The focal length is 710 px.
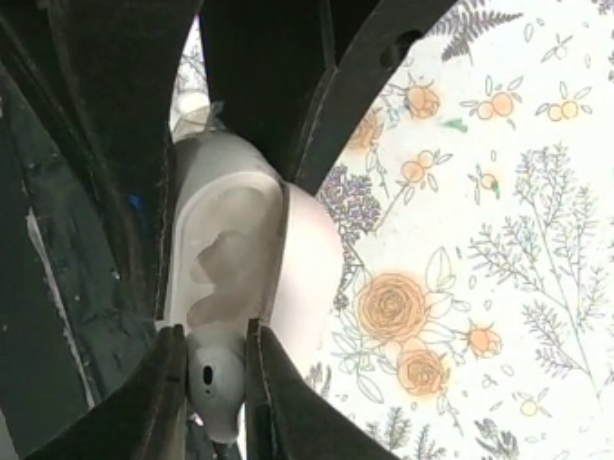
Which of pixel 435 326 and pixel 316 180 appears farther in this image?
pixel 435 326

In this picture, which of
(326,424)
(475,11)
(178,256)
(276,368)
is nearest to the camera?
(326,424)

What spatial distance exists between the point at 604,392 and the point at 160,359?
36.7 centimetres

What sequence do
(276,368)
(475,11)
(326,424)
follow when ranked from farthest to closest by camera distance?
(475,11) → (276,368) → (326,424)

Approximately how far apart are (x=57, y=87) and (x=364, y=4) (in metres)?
0.060

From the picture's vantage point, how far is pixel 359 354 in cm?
41.5

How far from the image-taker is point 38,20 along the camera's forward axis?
123mm

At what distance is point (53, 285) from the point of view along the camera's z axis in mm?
405

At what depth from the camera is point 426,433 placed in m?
0.420

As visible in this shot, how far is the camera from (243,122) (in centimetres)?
16.3

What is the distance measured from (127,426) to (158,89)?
53mm

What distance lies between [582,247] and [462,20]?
5.62 inches

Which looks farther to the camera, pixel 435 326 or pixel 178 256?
pixel 435 326

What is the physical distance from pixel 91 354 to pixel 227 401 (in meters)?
0.306

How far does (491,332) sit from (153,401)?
345 millimetres

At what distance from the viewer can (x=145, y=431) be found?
0.086 metres

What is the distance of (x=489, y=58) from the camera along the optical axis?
40.8cm

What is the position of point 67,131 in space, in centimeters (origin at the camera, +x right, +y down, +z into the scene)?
(-5.1, -2.1, 14.8)

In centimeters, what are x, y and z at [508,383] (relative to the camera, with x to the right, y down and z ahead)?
(11.4, 8.8, 42.0)

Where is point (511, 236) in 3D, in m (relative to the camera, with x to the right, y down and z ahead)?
(0.114, 0.004, 0.415)

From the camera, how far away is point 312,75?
0.434 ft

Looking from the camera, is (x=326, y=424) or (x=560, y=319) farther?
(x=560, y=319)

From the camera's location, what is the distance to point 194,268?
15.3 cm
